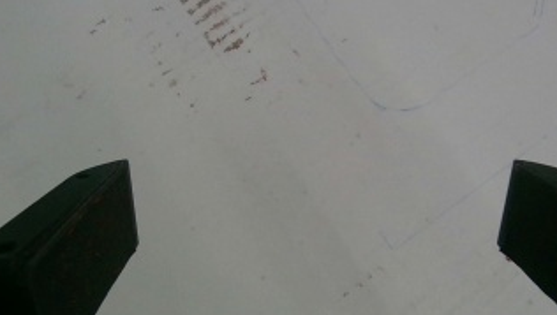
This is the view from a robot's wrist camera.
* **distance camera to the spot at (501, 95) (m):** 0.291
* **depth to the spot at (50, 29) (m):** 0.290
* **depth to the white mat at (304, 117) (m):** 0.283
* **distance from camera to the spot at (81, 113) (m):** 0.278
